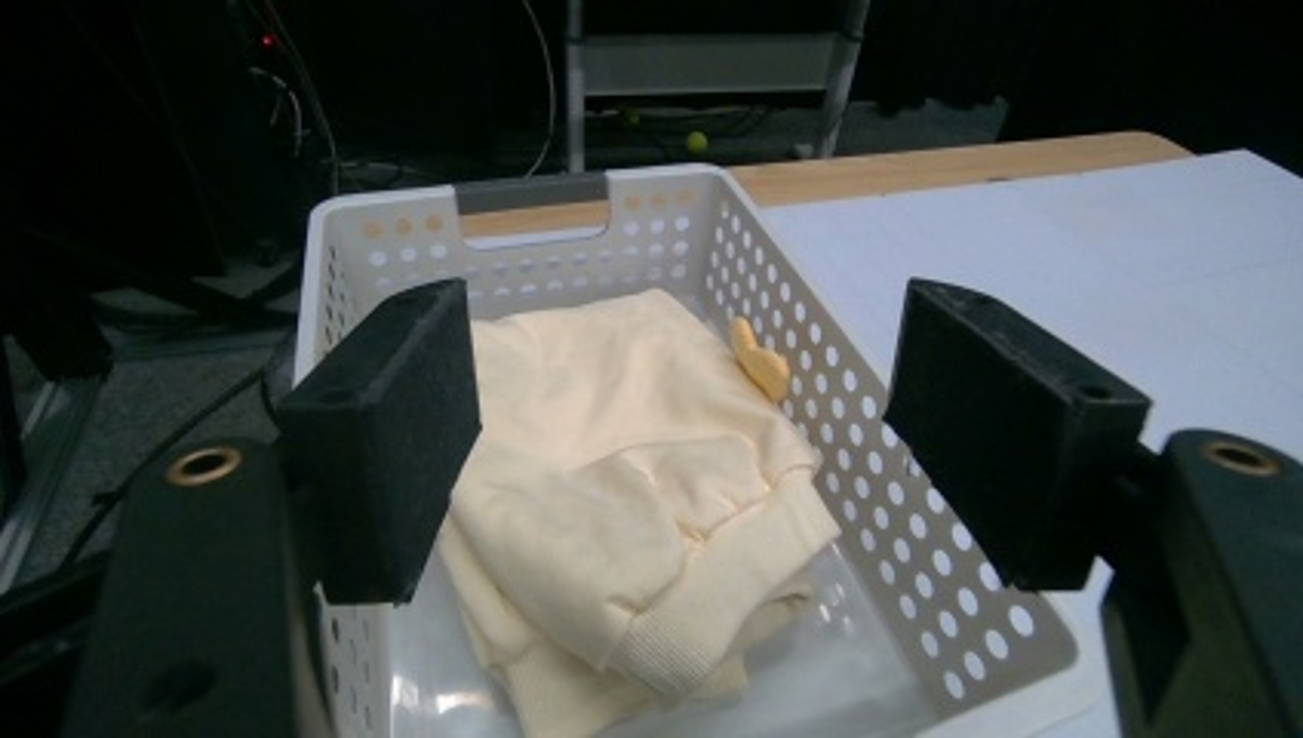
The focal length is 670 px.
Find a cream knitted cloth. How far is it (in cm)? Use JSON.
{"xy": [634, 530], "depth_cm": 22.3}
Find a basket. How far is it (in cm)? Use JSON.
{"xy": [929, 653], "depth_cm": 24.0}
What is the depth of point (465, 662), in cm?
24.5
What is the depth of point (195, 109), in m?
1.16
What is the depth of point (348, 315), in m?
0.31
